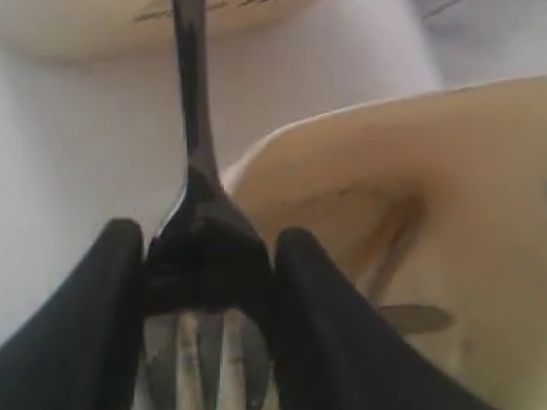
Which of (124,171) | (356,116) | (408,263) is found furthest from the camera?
(408,263)

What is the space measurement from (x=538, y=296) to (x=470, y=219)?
2.36 inches

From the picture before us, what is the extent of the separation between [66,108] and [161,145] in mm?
59

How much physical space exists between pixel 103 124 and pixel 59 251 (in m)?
0.078

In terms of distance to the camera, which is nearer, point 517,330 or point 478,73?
point 517,330

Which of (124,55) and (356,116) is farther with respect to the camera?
(124,55)

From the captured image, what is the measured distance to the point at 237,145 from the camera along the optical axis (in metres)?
0.456

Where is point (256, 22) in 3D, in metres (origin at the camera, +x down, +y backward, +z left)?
(-0.119, -0.448, 0.011)

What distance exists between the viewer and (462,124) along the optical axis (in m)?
0.391

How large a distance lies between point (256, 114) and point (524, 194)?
17.1cm

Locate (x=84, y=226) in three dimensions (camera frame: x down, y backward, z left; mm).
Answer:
(12, -377, 103)

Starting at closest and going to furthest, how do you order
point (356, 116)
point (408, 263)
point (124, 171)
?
point (356, 116) → point (124, 171) → point (408, 263)

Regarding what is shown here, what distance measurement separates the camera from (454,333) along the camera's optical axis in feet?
1.615

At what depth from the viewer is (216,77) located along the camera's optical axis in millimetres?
454

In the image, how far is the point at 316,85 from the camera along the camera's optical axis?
497 millimetres

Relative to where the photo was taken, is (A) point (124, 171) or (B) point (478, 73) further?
(B) point (478, 73)

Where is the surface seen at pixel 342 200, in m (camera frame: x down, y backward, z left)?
(-0.004, -0.460, -0.045)

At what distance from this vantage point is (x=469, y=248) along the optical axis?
18.70 inches

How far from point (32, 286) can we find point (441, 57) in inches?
15.11

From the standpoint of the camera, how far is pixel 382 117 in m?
0.344

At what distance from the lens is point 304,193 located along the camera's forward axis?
0.429 m

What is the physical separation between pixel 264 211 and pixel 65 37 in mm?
156

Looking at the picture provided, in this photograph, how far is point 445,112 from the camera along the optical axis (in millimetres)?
367
